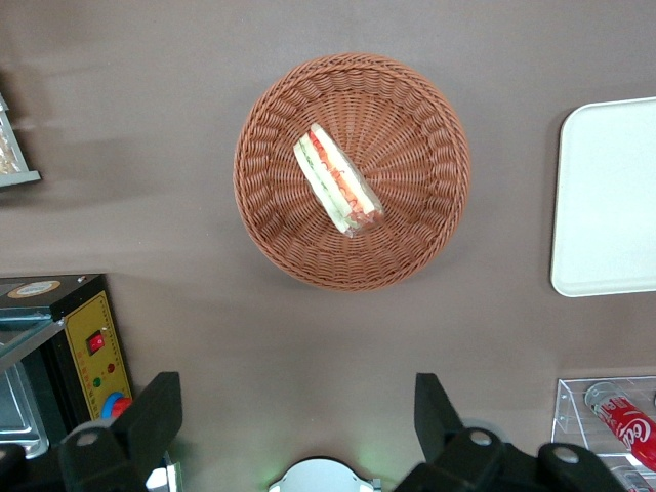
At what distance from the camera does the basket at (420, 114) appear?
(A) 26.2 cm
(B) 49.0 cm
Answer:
(B)
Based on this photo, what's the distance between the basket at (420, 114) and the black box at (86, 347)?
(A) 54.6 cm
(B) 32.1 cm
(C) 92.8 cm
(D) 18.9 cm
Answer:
(A)
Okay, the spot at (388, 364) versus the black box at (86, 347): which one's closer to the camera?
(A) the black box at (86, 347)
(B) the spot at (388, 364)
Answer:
(A)
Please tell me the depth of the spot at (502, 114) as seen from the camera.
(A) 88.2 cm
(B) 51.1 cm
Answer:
(B)
